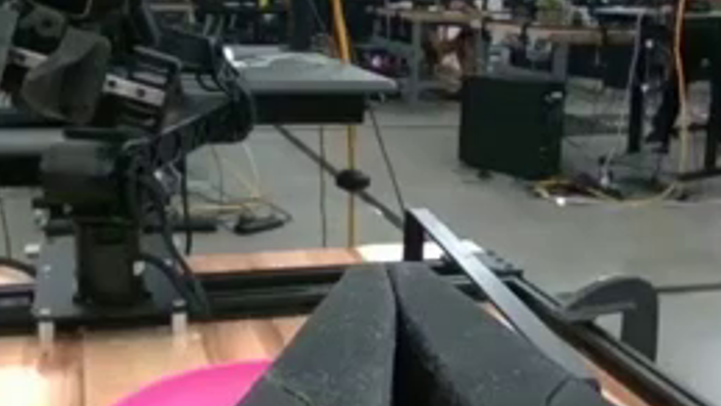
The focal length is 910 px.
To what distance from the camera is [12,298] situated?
702mm

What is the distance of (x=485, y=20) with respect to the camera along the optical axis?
14.170 feet

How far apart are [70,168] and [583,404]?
644 mm

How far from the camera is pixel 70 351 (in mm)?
665

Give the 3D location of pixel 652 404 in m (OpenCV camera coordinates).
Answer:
(0.196, 0.135, 0.632)

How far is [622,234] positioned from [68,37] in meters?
2.919

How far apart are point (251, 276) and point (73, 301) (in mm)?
156

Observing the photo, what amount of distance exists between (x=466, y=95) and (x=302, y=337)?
13.077ft

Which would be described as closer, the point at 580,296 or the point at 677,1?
the point at 580,296

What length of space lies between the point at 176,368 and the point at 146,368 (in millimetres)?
22

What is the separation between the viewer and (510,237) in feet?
10.415

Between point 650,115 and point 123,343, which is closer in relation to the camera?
point 123,343

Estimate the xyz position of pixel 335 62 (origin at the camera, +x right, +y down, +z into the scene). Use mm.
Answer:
(-40, -213, 1354)

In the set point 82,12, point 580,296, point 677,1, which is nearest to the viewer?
point 82,12

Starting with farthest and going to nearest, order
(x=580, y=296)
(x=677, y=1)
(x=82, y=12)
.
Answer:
(x=677, y=1)
(x=580, y=296)
(x=82, y=12)

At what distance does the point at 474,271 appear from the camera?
0.809 meters

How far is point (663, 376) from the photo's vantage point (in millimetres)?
646

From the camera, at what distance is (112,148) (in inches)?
26.59

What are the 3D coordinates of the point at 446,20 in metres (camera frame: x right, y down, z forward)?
(0.420, -0.905, 4.445)

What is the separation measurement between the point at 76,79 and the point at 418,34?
4.161m

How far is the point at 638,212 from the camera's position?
353.9 cm

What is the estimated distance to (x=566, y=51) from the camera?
4234 mm
